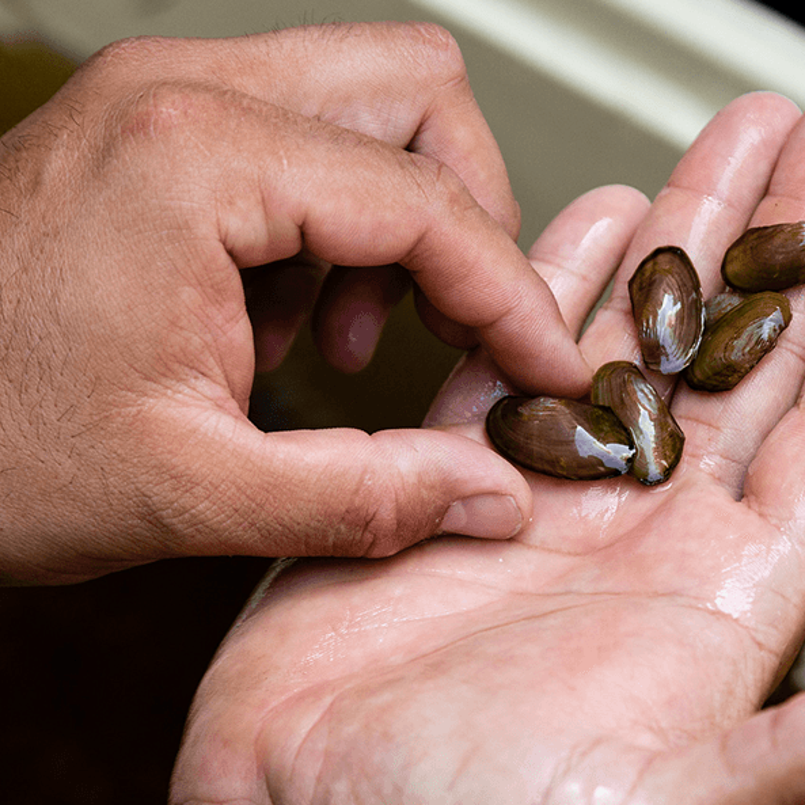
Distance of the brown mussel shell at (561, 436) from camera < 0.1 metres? nope
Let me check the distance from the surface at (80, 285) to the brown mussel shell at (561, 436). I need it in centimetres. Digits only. 9.0
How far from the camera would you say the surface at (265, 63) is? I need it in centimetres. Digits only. 24.8
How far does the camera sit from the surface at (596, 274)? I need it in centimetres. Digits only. 28.2
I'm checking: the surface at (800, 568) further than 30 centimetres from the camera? nope
